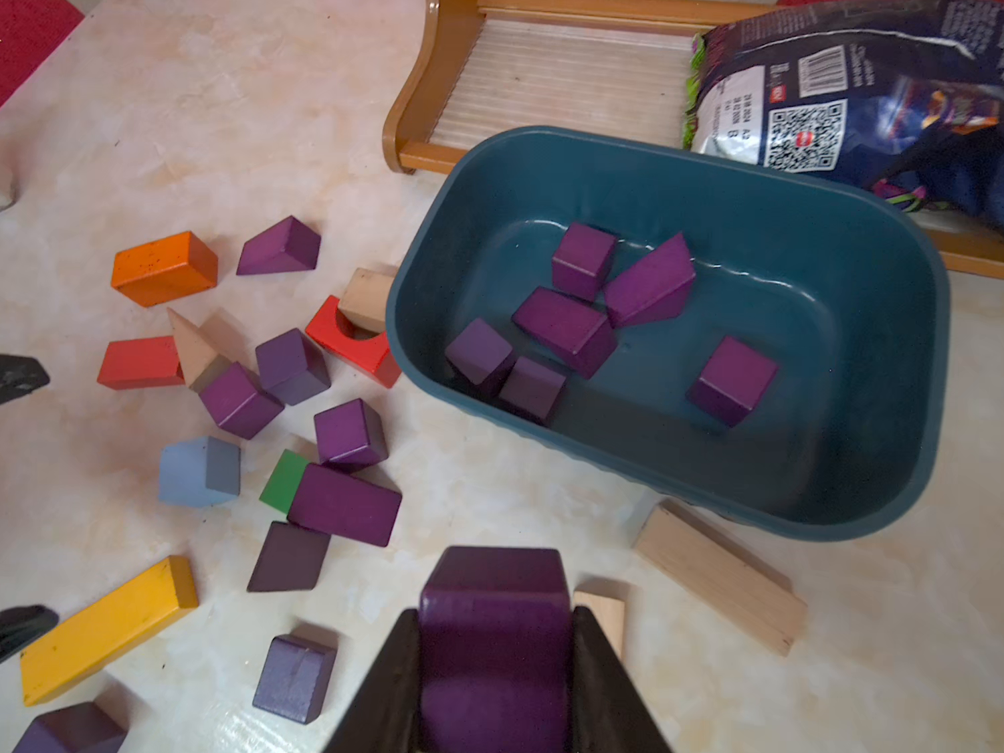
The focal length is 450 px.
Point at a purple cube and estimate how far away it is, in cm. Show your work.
Position in the image: (493, 598)
Opposite edges: (420, 652), (569, 655)
Size in the image = √((569 - 420)² + (655 - 652)²) = 149 px
Real size ≈ 2.7 cm
Depth = focal length · real size / size in the image = 450 · 2.7 / 149 = 8.2 cm
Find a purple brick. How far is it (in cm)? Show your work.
Position in the image: (569, 328)
Opposite edges: (530, 295), (607, 357)
Size in the image = √((607 - 530)² + (357 - 295)²) = 99 px
Real size ≈ 6.1 cm
Depth = focal length · real size / size in the image = 450 · 6.1 / 99 = 27.7 cm
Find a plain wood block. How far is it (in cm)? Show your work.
Position in the image: (761, 606)
Opposite edges: (706, 602), (738, 556)
Size in the image = √((738 - 706)² + (602 - 556)²) = 56 px
Real size ≈ 2.6 cm
Depth = focal length · real size / size in the image = 450 · 2.6 / 56 = 20.9 cm
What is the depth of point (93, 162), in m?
0.41
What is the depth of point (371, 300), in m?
0.28
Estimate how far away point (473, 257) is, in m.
0.30
